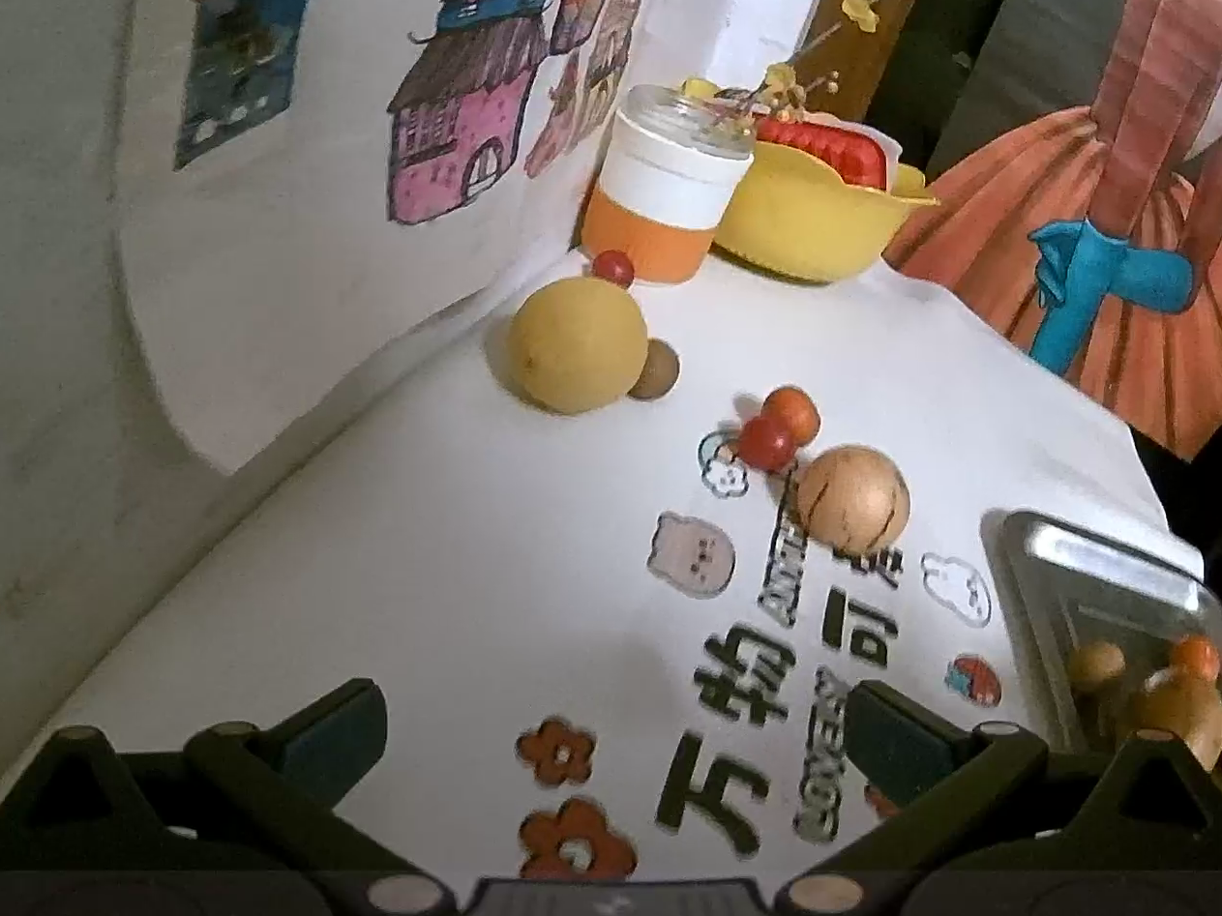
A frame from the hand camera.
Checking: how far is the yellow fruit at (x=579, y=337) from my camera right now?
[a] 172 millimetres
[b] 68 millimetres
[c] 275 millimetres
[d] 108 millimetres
c
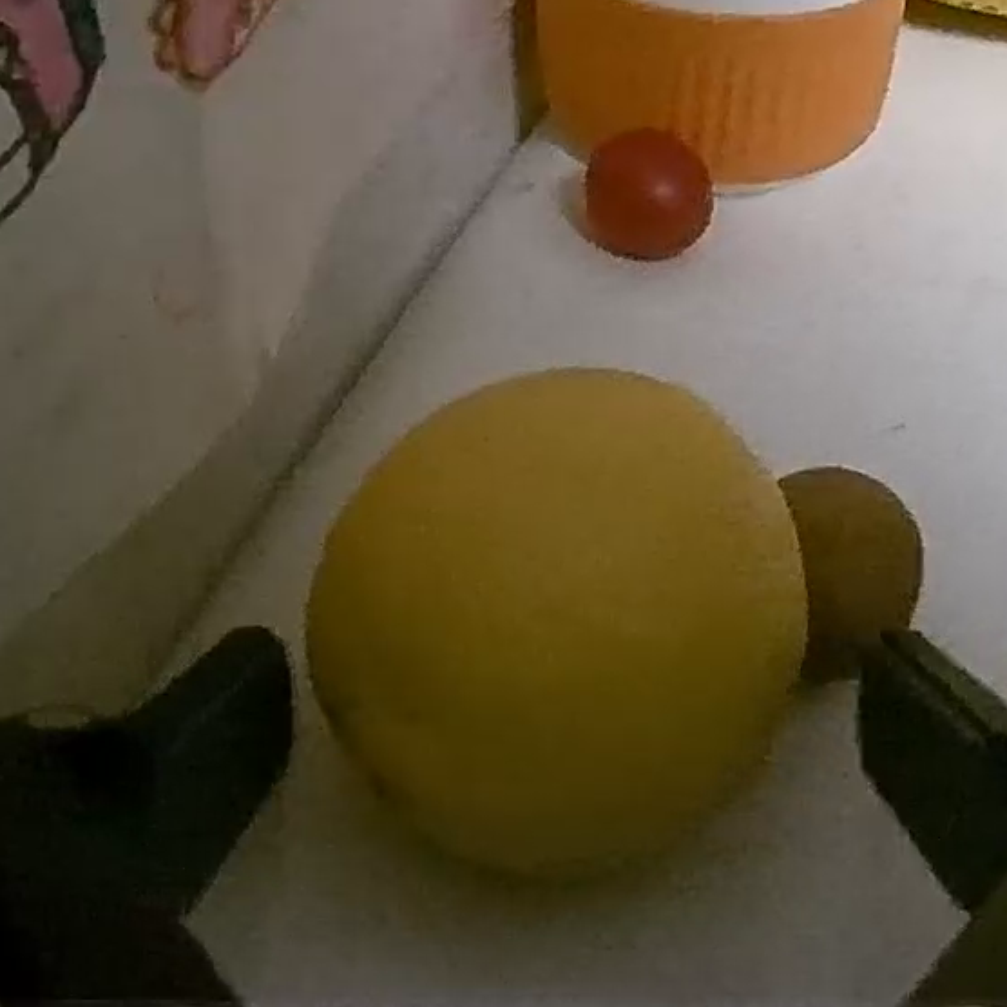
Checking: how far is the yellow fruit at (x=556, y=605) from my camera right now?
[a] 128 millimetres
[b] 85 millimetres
a
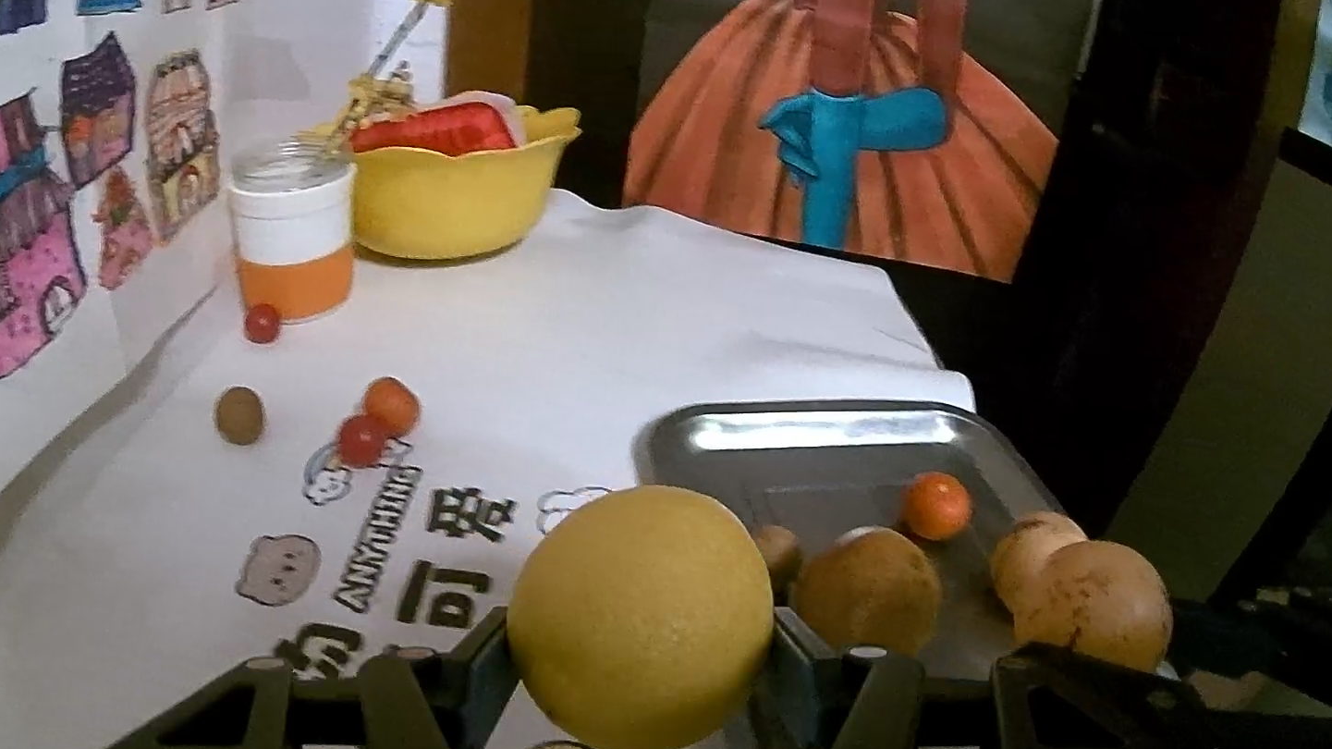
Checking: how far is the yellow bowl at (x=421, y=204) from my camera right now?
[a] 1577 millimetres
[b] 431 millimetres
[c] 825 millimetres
b
